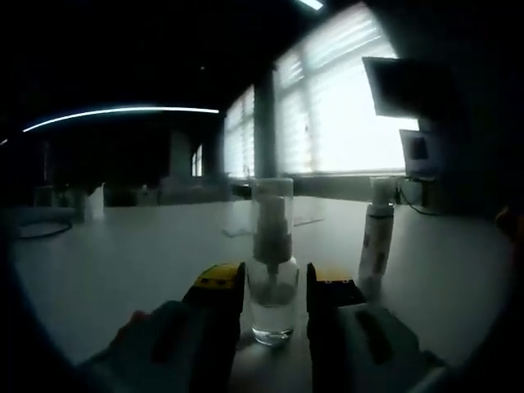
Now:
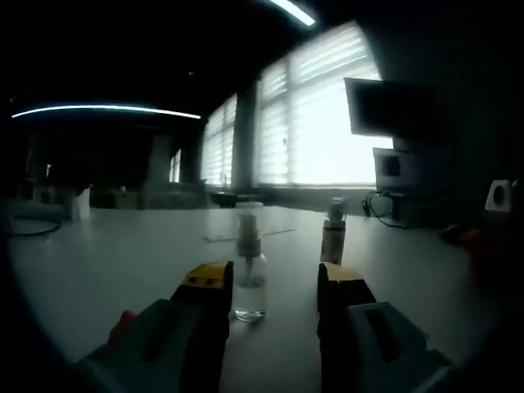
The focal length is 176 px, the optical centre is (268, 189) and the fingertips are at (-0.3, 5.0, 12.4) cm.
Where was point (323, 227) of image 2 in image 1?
[366, 214]
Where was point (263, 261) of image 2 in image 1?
[292, 266]
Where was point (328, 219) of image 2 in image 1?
[373, 205]
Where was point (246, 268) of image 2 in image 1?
[266, 279]
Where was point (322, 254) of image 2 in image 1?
[365, 247]
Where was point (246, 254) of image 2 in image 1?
[268, 258]
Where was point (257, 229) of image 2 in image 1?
[286, 221]
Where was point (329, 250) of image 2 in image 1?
[374, 242]
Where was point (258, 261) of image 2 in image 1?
[285, 266]
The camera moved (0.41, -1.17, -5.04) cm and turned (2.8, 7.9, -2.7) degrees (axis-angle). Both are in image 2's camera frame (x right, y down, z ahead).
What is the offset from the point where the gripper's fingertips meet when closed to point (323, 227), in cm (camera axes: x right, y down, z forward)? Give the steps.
Match in image 1: (366, 214)
Lens distortion: too large to triangulate
Depth ≈ 23.4 cm
Right of the camera ≈ 7.7 cm
Down from the camera ≈ 5.3 cm
Offset = (right, down, depth) − fingertips = (7.7, 5.3, 23.4) − (-0.3, 5.0, 12.4) = (8.0, 0.3, 11.0) cm
Would the fingertips close on that exact spot? no
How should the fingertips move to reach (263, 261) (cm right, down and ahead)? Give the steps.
Match in image 1: (292, 266)
Lens distortion: small
Without the rotation = (292, 266) rotated by (-2.8, -7.9, 2.7) degrees = (264, 276)
Parallax in y = 276 − 261 = 15 px
Pixels from centre = 276 − 189 = 87 px
Depth = (focal length × move down − pixels from centre × move ahead) ÷ parallax = (176 × (-1.17) − 87 × (-5.04)) ÷ 15 = (-205.92 − (-438.48)) ÷ 15 = 232.56 ÷ 15 = 15.5 cm
Right of the camera ≈ -0.5 cm
Down from the camera ≈ 6.8 cm
Offset = (right, down, depth) − fingertips = (-0.5, 6.8, 15.5) − (-0.3, 5.0, 12.4) = (-0.2, 1.8, 3.1) cm
Would the fingertips close on that exact spot? no
